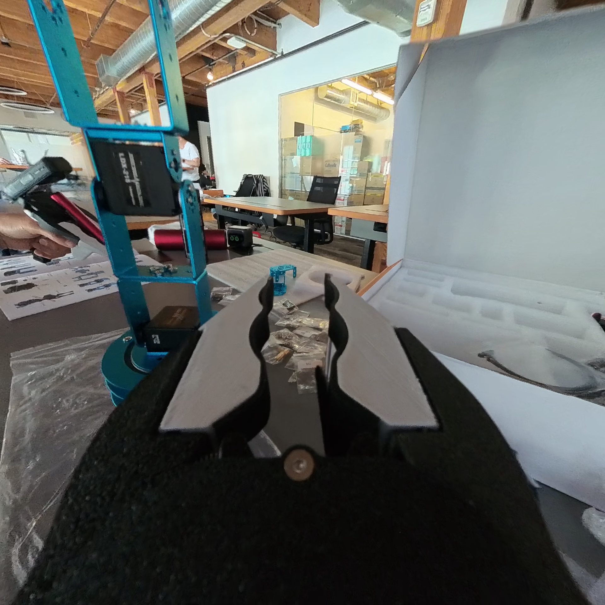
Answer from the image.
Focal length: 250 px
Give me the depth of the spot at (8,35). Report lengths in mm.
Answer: ~4399 mm
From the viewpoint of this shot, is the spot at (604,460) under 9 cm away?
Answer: Nope
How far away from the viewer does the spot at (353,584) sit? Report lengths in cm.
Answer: ~3.8 cm
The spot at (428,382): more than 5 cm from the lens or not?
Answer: Yep
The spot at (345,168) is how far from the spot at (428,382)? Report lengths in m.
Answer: ~5.041 m
